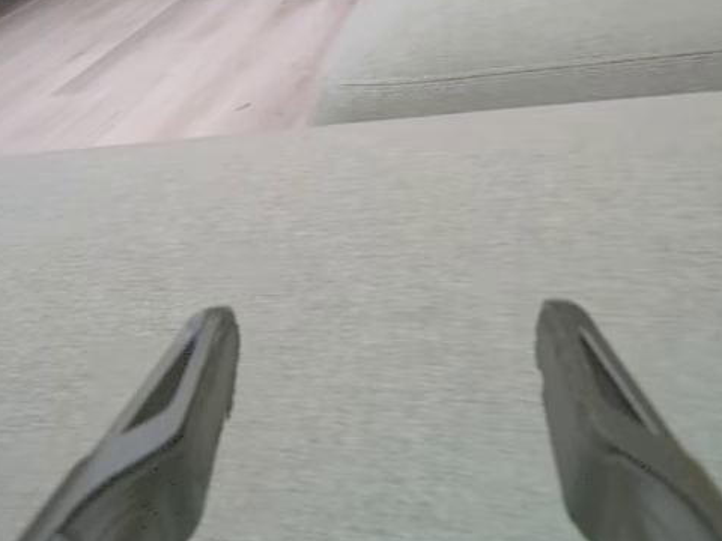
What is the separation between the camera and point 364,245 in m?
0.27

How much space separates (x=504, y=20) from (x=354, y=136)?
0.730ft

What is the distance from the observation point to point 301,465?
0.19m

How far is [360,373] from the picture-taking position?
0.709 feet

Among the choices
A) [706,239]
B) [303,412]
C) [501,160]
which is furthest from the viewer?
[501,160]

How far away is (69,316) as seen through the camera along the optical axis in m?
0.27

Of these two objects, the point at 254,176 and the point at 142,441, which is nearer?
the point at 142,441

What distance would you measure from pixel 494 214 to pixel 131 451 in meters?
0.21

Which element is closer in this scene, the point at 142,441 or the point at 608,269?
the point at 142,441

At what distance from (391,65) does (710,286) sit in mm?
375

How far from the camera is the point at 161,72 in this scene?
1732 mm

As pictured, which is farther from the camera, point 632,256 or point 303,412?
point 632,256

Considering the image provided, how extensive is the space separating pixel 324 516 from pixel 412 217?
0.435 feet

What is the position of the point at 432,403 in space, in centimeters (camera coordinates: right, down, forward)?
(2.0, 3.6, 20.1)

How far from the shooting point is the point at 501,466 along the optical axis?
18.1cm

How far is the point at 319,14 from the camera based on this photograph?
6.040 ft

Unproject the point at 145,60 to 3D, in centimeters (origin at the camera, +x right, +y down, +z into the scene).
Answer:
(-53.0, -51.7, 183.5)

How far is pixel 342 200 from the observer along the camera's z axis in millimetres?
306

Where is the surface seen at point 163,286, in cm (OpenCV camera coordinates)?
(-7.3, 0.6, 27.7)

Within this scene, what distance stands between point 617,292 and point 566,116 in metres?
0.15

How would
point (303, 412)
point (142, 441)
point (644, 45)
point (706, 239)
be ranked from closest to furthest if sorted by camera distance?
point (142, 441) → point (303, 412) → point (706, 239) → point (644, 45)

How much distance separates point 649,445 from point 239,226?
24.2 cm

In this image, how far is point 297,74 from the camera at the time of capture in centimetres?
153.4
